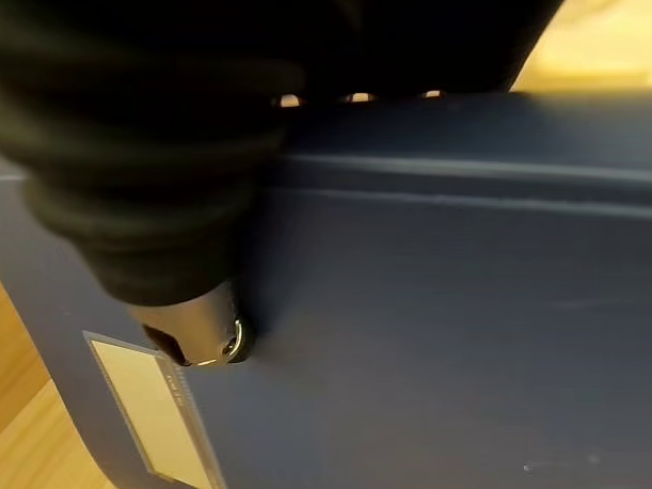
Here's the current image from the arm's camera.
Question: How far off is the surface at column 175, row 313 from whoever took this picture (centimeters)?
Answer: about 8.9 centimeters

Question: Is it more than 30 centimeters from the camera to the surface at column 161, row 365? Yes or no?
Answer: no

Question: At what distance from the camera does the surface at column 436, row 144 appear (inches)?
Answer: about 3.1 inches

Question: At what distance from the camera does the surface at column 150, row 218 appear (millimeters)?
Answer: about 72 millimeters

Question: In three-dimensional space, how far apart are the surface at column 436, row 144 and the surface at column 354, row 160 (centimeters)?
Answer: about 1.8 centimeters

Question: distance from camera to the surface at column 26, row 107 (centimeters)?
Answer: about 6.0 centimeters

